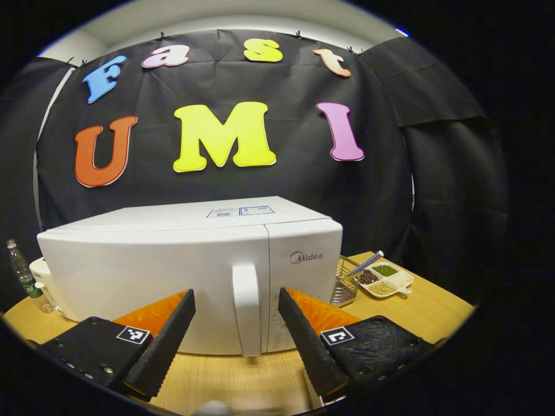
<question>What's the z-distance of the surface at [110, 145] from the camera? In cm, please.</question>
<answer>Close to 41 centimeters.</answer>
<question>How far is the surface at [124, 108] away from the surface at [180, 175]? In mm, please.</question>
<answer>Approximately 415 millimeters.</answer>
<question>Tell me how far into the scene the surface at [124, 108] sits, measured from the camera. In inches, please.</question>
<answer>Looks like 16 inches.</answer>
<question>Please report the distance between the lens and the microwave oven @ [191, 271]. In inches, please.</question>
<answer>I'd estimate 5 inches.</answer>
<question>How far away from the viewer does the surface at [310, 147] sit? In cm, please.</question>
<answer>About 63 centimeters from the camera.</answer>
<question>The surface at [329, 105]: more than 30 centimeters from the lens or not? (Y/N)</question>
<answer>Y</answer>
